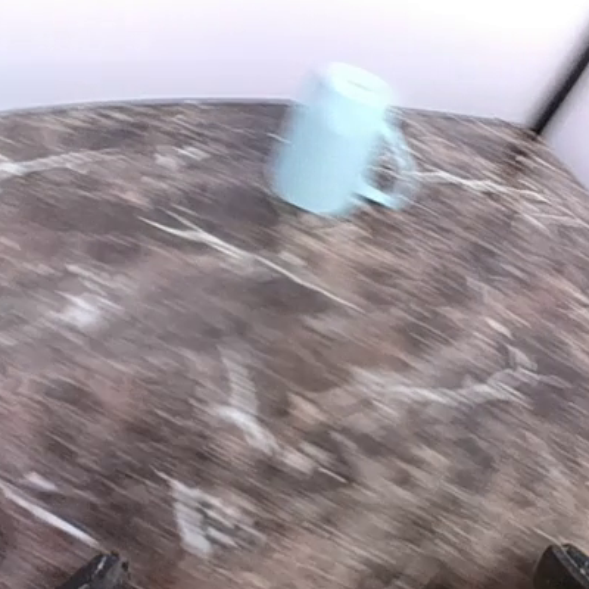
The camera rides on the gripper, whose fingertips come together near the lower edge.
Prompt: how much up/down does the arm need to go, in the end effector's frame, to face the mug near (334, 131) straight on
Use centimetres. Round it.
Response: up by 7 cm

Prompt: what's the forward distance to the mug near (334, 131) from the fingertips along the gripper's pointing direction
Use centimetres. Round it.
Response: roughly 33 cm

